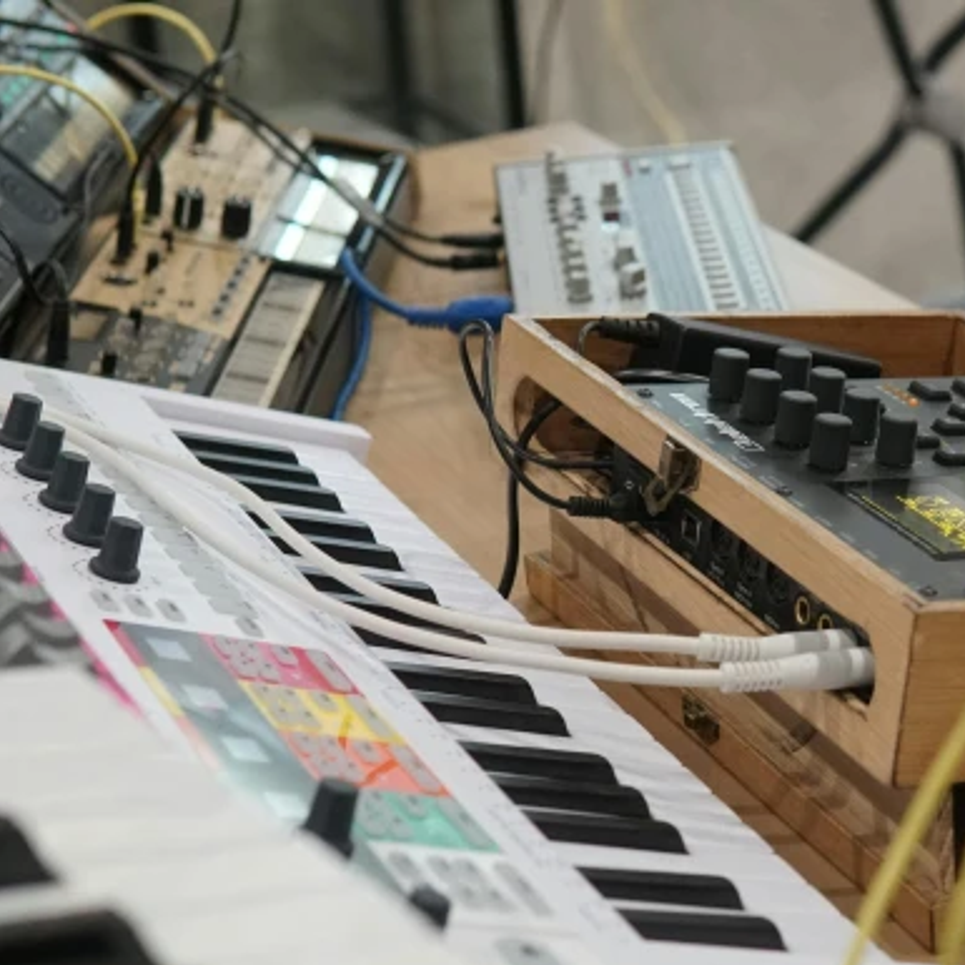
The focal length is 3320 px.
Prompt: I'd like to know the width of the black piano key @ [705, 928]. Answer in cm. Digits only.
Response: 1.0

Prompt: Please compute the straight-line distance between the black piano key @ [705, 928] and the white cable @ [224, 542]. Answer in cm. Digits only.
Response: 25.5

